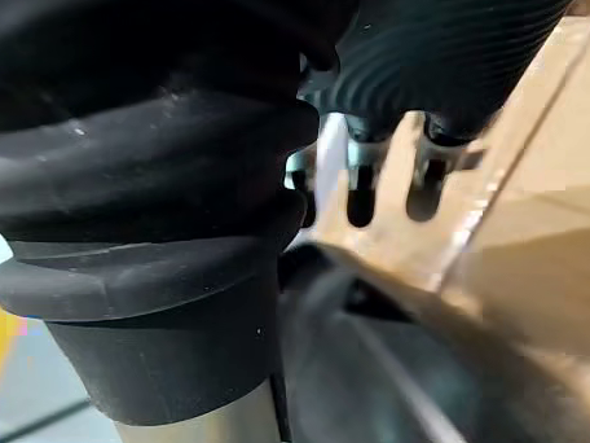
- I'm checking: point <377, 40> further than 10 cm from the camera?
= no
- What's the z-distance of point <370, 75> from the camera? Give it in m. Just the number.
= 0.08
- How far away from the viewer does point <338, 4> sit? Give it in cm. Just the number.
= 6
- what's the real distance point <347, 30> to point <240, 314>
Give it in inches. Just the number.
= 2
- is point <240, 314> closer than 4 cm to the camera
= no
